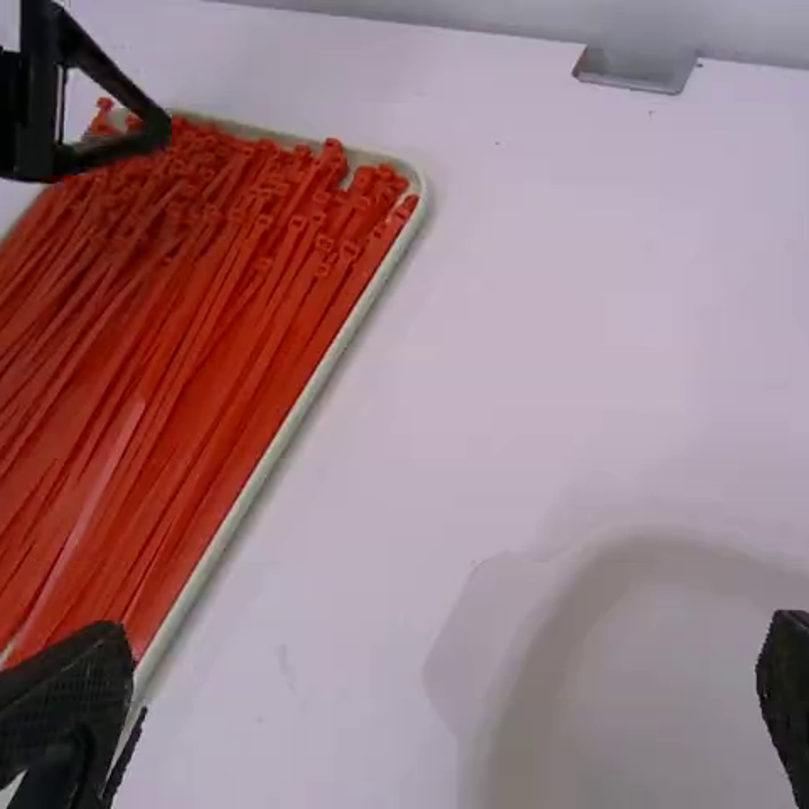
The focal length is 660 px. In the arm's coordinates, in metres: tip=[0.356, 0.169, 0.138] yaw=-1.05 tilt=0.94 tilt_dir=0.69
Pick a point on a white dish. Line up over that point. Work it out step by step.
White dish: pixel (644, 676)
Where the gripper would land: (553, 710)
Gap right in the picture ≈ 0.034 m
Gap up in the picture ≈ 0.011 m
Picture right, in the arm's axes = (cos(yaw), sin(yaw)) = (cos(-1.05), sin(-1.05)) = (0.498, -0.867)
Picture up, in the arm's axes = (-sin(yaw), cos(yaw)) = (0.867, 0.498)
Move = gap right * picture right + gap up * picture up = 0.034 * (0.498, -0.867) + 0.011 * (0.867, 0.498) = (0.026, -0.024) m
Target = tip + move = (0.356, 0.169) + (0.026, -0.024) = (0.382, 0.145) m
Distance to move = sqrt(0.026^2 + (-0.024)^2) = 0.035 m
Lined up before the move (within 0.02 m)? 0.035 >= 0.02, so no
